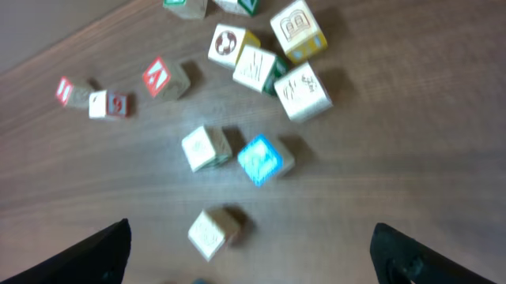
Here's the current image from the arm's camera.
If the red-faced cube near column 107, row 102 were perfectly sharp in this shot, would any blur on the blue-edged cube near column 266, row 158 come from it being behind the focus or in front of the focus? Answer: in front of the focus
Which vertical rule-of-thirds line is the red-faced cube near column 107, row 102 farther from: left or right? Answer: right
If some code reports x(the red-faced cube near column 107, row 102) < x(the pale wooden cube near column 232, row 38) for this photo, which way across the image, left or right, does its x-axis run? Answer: right
